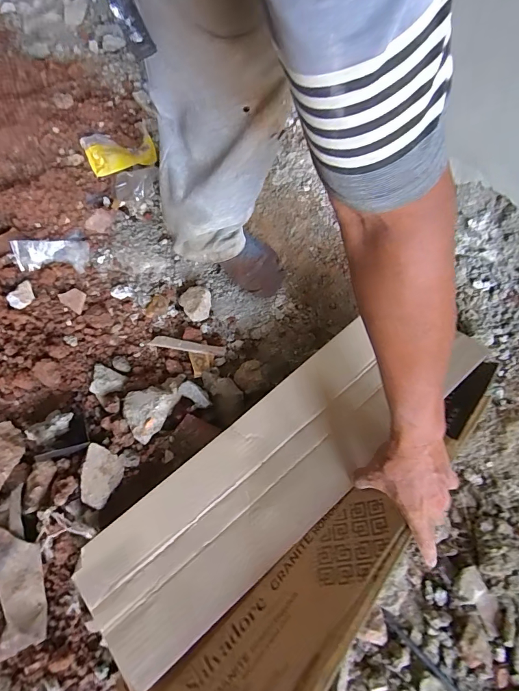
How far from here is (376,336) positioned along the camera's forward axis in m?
0.329

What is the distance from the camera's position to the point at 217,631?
44.2 cm

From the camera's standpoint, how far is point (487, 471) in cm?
59.4

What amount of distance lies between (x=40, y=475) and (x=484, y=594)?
2.017 ft

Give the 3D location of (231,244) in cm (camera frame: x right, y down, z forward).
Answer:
(-5.0, -17.7, 67.3)

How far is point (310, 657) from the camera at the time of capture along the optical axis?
0.389 m

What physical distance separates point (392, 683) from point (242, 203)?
26.08 inches

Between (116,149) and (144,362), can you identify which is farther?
(116,149)

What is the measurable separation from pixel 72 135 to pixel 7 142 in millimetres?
146

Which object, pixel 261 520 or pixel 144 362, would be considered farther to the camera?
pixel 144 362

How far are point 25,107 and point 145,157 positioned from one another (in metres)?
0.285

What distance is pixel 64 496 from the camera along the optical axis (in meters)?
0.516

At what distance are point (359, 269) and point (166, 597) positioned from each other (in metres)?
0.440

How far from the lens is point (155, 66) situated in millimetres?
437

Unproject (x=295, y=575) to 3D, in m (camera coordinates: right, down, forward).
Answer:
(0.042, 0.270, 0.449)

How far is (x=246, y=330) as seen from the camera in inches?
27.26

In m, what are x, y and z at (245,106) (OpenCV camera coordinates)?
(-0.015, -0.259, 0.414)

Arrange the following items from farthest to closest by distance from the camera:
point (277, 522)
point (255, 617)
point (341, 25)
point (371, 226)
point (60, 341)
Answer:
point (60, 341) > point (277, 522) > point (255, 617) > point (371, 226) > point (341, 25)

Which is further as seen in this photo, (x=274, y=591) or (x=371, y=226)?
(x=274, y=591)

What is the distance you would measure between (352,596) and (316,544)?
6.7cm

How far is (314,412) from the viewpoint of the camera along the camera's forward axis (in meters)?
0.551

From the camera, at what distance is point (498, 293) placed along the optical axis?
2.312 ft

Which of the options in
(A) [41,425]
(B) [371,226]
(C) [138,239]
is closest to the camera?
(B) [371,226]
